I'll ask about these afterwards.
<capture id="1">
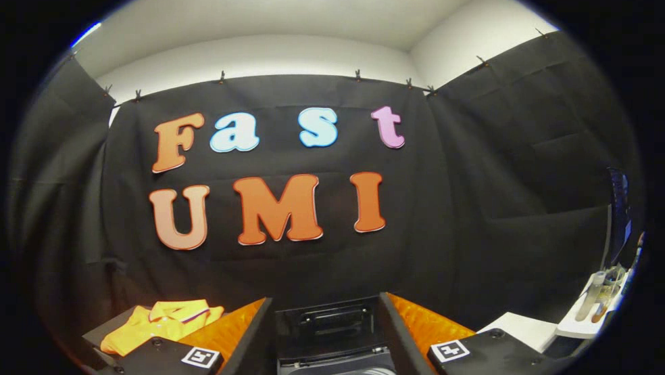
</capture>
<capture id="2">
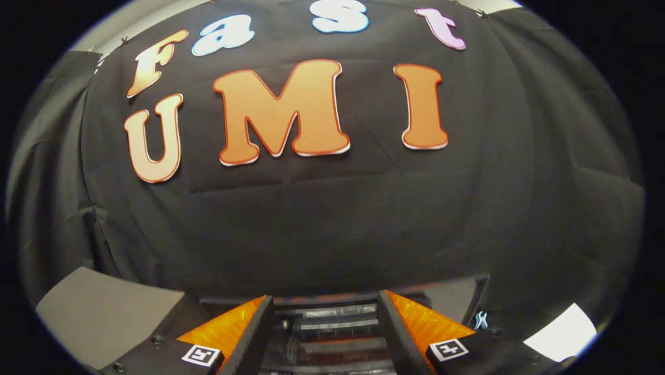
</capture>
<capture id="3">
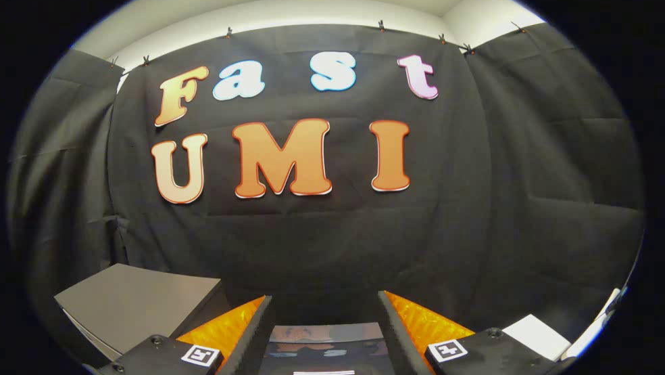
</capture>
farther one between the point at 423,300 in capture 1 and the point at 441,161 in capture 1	point at 441,161 in capture 1
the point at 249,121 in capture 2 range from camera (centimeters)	56.6
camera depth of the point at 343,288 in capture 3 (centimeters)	80.4
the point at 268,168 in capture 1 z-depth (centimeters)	96.5
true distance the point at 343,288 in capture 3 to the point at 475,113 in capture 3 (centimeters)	115.4
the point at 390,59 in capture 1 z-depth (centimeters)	161.0
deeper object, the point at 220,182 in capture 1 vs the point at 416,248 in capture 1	point at 416,248 in capture 1
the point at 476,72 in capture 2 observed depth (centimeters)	56.3
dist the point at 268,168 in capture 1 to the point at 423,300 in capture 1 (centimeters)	114.3
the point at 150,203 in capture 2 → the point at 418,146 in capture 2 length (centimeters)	93.5
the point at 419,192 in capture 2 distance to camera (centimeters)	61.5
